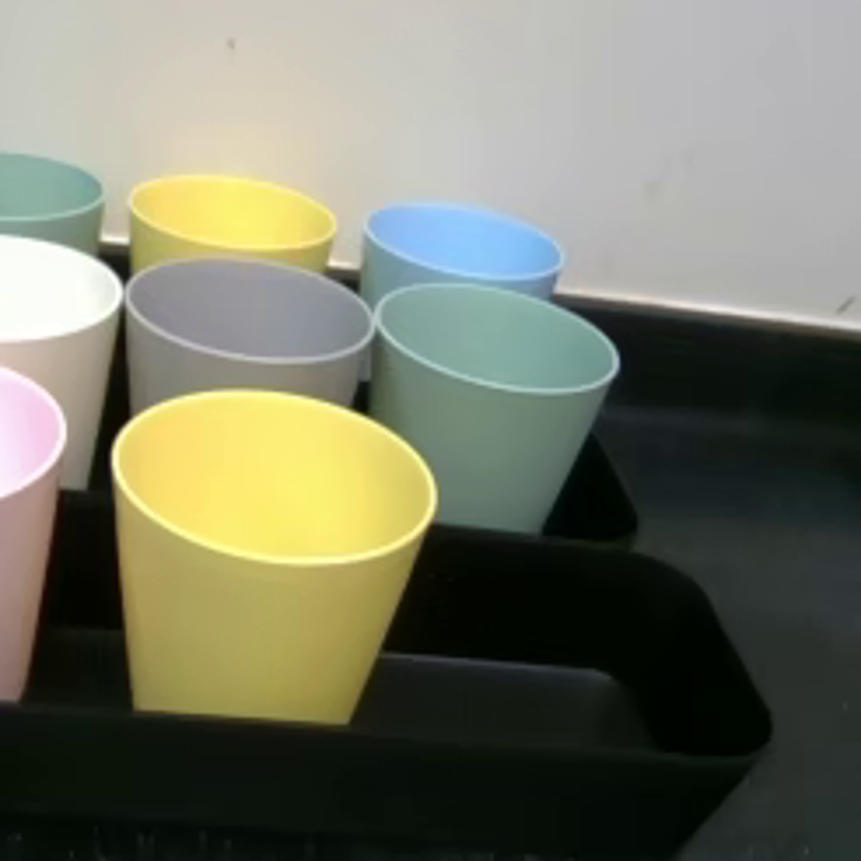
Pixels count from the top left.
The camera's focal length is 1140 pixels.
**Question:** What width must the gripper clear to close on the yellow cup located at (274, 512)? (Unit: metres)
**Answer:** 0.066 m

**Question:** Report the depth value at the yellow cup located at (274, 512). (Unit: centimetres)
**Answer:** 30.8 cm

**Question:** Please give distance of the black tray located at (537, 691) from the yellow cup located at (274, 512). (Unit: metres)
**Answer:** 0.107 m

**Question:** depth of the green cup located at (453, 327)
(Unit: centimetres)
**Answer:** 39.6 cm

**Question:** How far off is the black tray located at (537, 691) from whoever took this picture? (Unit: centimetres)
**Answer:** 35.2 cm

